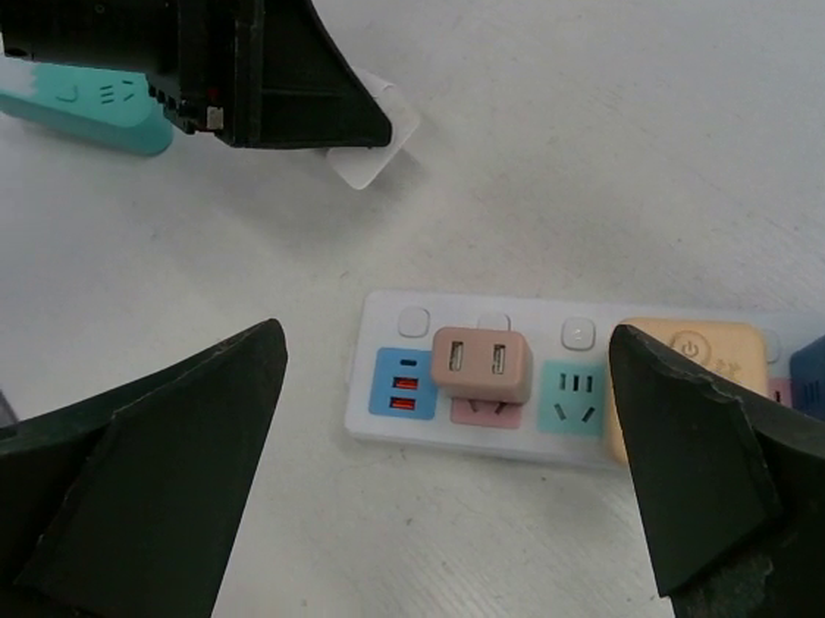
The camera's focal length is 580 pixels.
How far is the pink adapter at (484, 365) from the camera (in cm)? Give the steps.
Real span ≈ 4.1 cm
Opposite edges: (431, 362), (529, 369)
Apparent span = √((529 − 431)² + (369 − 362)²) = 98 px
Depth = focal length × real span ÷ apparent span = 580 × 4.1 ÷ 98 = 24.3 cm
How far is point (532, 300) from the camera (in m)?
0.291
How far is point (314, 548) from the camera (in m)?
0.296
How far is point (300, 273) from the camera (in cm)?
35.5
